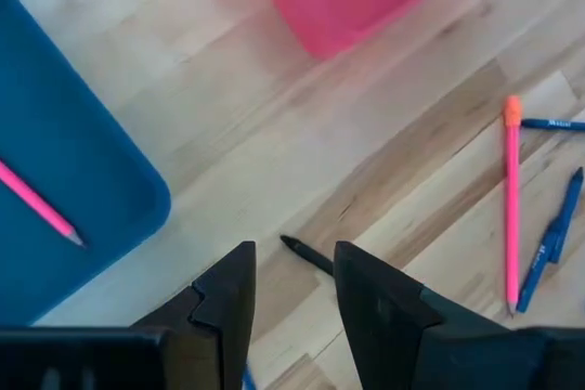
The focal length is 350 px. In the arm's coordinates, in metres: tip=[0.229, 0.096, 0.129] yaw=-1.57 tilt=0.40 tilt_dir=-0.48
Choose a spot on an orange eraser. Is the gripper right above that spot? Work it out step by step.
Orange eraser: pixel (512, 104)
Going straight down, the gripper lands at: (245, 225)
Error right in the image ≈ 0.222 m
Error up in the image ≈ 0.097 m
Image right, in the arm's axes = (cos(yaw), sin(yaw)) = (cos(-1.57), sin(-1.57)) = (0.001, -1.000)
Image up, in the arm's axes = (-sin(yaw), cos(yaw)) = (1.000, 0.001)
Move = error right × image right + error up × image up = 0.222 × (0.001, -1.000) + 0.097 × (1.000, 0.001) = (0.097, -0.222) m
Goal = tip + move = (0.229, 0.096) + (0.097, -0.222) = (0.326, -0.126) m
Length of the move = √(0.097² + (-0.222)²) = 0.242 m
Lined up (within 0.02 m)? 0.242 ≥ 0.02, so no
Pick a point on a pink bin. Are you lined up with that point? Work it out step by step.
Pink bin: pixel (333, 23)
Going straight down, the gripper lands at: (245, 225)
Error right in the image ≈ 0.055 m
Error up in the image ≈ 0.136 m
Image right, in the arm's axes = (cos(yaw), sin(yaw)) = (cos(-1.57), sin(-1.57)) = (0.001, -1.000)
Image up, in the arm's axes = (-sin(yaw), cos(yaw)) = (1.000, 0.001)
Move = error right × image right + error up × image up = 0.055 × (0.001, -1.000) + 0.136 × (1.000, 0.001) = (0.136, -0.055) m
Goal = tip + move = (0.229, 0.096) + (0.136, -0.055) = (0.365, 0.041) m
Length of the move = √(0.136² + (-0.055)²) = 0.147 m
Lined up (within 0.02 m)? 0.147 ≥ 0.02, so no
